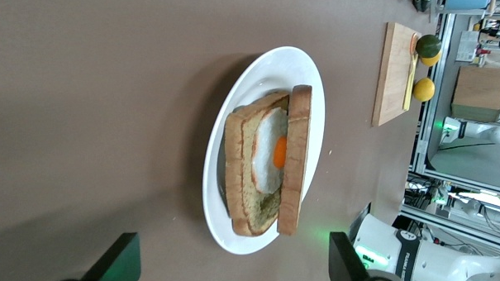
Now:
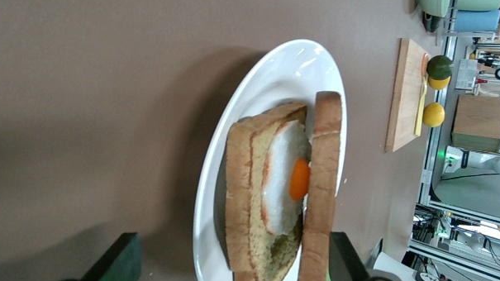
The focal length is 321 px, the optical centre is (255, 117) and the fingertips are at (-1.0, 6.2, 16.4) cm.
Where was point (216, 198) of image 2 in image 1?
[218, 165]
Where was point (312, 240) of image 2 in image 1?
[288, 195]
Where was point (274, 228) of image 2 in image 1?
[262, 188]
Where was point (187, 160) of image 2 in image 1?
[197, 140]
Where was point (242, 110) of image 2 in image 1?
[237, 101]
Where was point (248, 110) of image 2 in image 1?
[241, 101]
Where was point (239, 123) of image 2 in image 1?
[233, 113]
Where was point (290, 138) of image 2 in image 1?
[273, 121]
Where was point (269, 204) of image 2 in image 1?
[257, 171]
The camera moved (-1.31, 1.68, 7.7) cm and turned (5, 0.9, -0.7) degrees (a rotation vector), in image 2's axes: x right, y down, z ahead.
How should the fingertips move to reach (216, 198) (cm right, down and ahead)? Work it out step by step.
Match in image 1: (218, 165)
Lens distortion: small
Without the rotation = (218, 165) rotated by (-5, -0.9, 0.7) degrees = (211, 194)
Disparity in x = 211 − 216 = -5 px, too small to triangulate
Depth ≈ 20.6 cm
Right of the camera = (x − centre x) × depth ÷ focal length = (216 − 255) × 20.6 ÷ 321 = -2.5 cm
Down from the camera = (y − centre y) × depth ÷ focal length = (198 − 117) × 20.6 ÷ 321 = 5.2 cm
From the fingertips = (right, down, depth) − fingertips = (-2.5, 5.2, 20.6) − (-1.0, 6.2, 16.4) = (-1.5, -1.0, 4.2) cm
If I closed now, would that point be between the fingertips? no
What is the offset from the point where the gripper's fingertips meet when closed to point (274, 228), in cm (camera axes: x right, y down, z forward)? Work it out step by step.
Match in image 1: (262, 188)
Lens distortion: small
Without the rotation = (262, 188) rotated by (-5, -0.9, 0.7) degrees = (256, 218)
Disparity in x = 256 − 274 = -18 px
Pixels from centre = 256 − 255 = 1 px
Depth = (focal length × move right − pixels from centre × move ahead) ÷ disparity = (321 × (-1.31) − 1 × 7.7) ÷ (-18) = (-420.51 − 7.7) ÷ (-18) = -428.21 ÷ (-18) = 23.8 cm
Right of the camera = (x − centre x) × depth ÷ focal length = (274 − 255) × 23.8 ÷ 321 = 1.4 cm
Down from the camera = (y − centre y) × depth ÷ focal length = (228 − 117) × 23.8 ÷ 321 = 8.2 cm
From the fingertips = (right, down, depth) − fingertips = (1.4, 8.2, 23.8) − (-1.0, 6.2, 16.4) = (2.4, 2.0, 7.4) cm
If I closed now, would that point be between the fingertips? no
